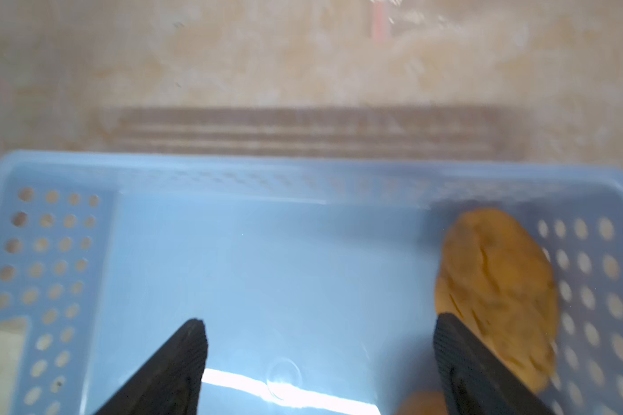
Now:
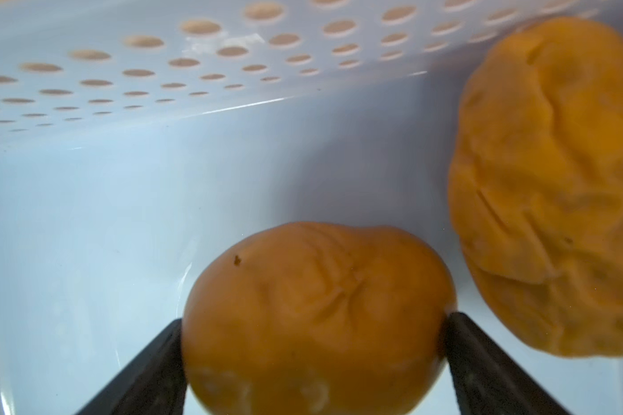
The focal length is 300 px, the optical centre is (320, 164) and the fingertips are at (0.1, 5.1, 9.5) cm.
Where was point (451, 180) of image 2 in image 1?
[434, 282]
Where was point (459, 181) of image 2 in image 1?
[440, 286]
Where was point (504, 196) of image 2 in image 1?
[462, 299]
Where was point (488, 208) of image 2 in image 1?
[454, 303]
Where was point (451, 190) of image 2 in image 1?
[436, 290]
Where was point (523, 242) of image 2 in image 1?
[470, 322]
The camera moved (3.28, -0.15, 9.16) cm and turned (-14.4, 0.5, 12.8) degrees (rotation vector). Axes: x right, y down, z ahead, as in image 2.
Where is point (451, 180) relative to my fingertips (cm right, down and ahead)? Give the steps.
In image 1: (434, 282)
Lens distortion: small, but non-square pixels can throw off triangulation
Depth ≈ 9.3 cm
Right of the camera = (x - centre x) · depth / focal length = (451 - 320) · 9.3 / 300 = 4.1 cm
Down from the camera = (y - centre y) · depth / focal length = (180 - 164) · 9.3 / 300 = 0.5 cm
From the fingertips = (right, down, depth) - fingertips = (4.1, 0.5, 9.3) - (0.1, 5.1, 9.5) = (4.0, -4.6, -0.2) cm
If I closed now, would that point be between the fingertips? no
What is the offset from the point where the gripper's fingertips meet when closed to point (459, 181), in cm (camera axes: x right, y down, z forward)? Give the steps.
In image 1: (440, 286)
Lens distortion: small, but non-square pixels can throw off triangulation
Depth ≈ 8.9 cm
Right of the camera = (x - centre x) · depth / focal length = (459 - 320) · 8.9 / 300 = 4.1 cm
Down from the camera = (y - centre y) · depth / focal length = (181 - 164) · 8.9 / 300 = 0.5 cm
From the fingertips = (right, down, depth) - fingertips = (4.1, 0.5, 8.9) - (0.1, 5.1, 9.5) = (4.0, -4.6, -0.6) cm
If I closed now, would that point be between the fingertips? no
